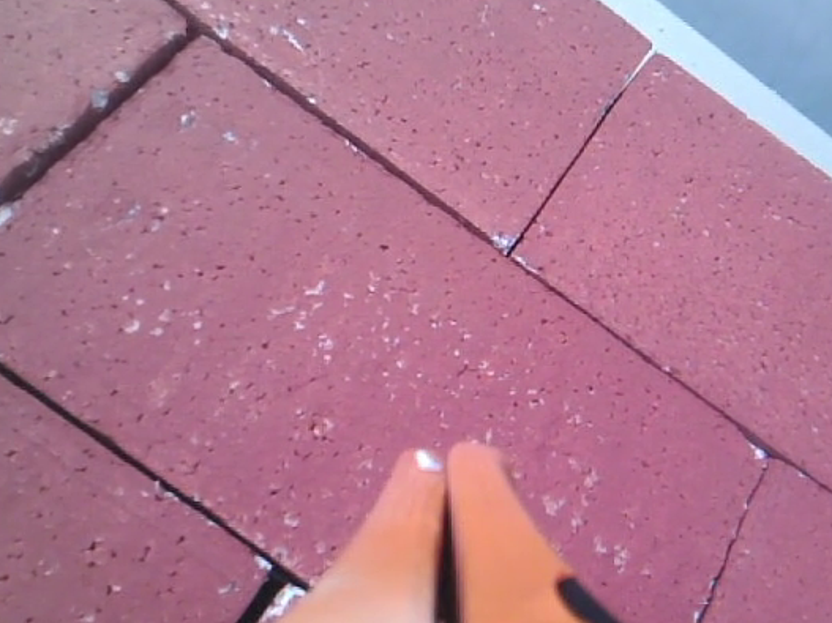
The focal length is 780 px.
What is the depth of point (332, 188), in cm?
24.9
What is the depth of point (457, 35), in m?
0.281
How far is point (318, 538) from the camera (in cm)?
21.4
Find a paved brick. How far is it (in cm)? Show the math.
Position in the image: (215, 281)
Endpoints: (254, 539), (475, 237)
Size in pixels = sqrt((475 - 254)^2 + (539 - 237)^2) = 374 px
Real size: about 11.4 cm
Distance from the camera = focal length * real size / size in pixels = 780 * 11.4 / 374 = 23.8 cm
